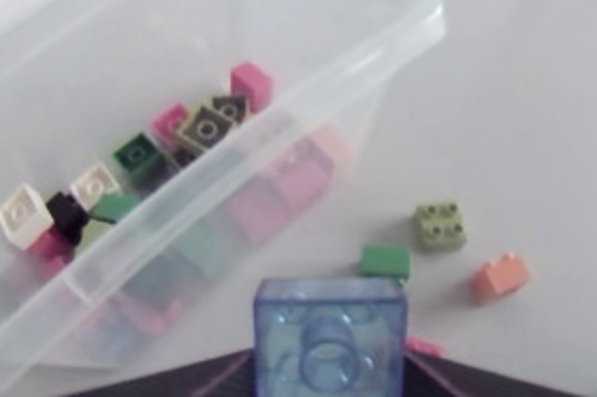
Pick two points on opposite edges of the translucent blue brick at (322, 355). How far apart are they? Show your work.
Real size ~ 2.9 cm
Edges: (254, 355), (401, 355)
Size in the image = 401 - 254 = 147 px
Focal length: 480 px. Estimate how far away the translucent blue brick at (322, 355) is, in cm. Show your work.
Distance = focal length * real size / size in the image = 480 * 2.9 / 147 = 9.5 cm
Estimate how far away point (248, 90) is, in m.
0.363
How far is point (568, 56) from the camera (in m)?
0.440
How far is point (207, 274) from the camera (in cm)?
29.9
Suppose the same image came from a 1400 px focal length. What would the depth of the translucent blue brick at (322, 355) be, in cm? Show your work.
Distance = focal length * real size / size in the image = 1400 * 2.9 / 147 = 27.6 cm
